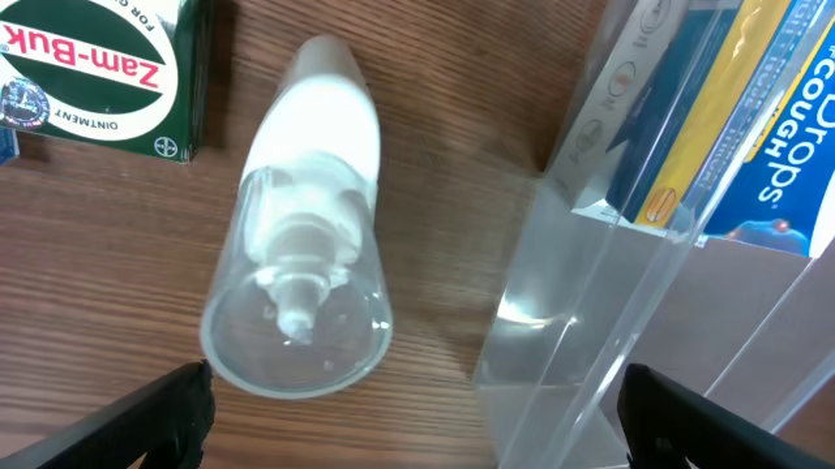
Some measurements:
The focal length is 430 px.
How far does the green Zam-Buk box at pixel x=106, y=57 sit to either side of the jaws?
10.2 centimetres left
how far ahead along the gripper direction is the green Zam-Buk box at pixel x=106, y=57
approx. 7.9 centimetres
